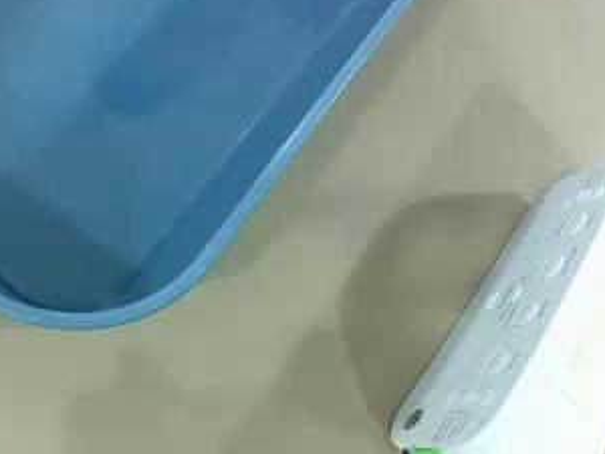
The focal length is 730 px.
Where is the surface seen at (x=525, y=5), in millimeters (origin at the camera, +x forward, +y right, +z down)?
(343, 113, -109)

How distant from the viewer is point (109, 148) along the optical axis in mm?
258

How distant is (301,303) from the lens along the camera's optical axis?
27.7 cm

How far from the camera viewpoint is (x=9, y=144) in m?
0.247

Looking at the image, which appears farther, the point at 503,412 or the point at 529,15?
the point at 529,15

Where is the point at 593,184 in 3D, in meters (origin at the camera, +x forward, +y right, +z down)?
(0.272, 0.115, -0.017)

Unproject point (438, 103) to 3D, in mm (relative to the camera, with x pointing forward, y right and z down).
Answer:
(313, 60, -53)

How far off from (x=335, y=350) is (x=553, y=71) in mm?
176

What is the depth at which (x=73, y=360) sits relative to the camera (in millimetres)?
245

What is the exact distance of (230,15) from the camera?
28.4cm

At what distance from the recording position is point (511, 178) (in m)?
0.319

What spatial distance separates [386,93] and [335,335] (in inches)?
4.07

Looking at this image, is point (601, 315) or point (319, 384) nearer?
point (601, 315)

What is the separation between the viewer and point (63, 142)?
0.253m

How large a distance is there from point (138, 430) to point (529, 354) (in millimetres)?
137

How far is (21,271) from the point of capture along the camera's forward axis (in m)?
0.241

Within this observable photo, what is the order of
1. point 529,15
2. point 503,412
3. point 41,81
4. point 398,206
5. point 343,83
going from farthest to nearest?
point 529,15
point 398,206
point 41,81
point 503,412
point 343,83

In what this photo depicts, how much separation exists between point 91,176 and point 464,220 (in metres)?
0.155

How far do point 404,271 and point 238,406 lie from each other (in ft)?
0.282

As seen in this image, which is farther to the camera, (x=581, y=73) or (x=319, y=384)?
(x=581, y=73)

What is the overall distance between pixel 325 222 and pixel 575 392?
11.5 centimetres

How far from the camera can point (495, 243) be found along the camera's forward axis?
1.019ft

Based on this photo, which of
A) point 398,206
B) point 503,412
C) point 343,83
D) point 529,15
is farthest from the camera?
point 529,15
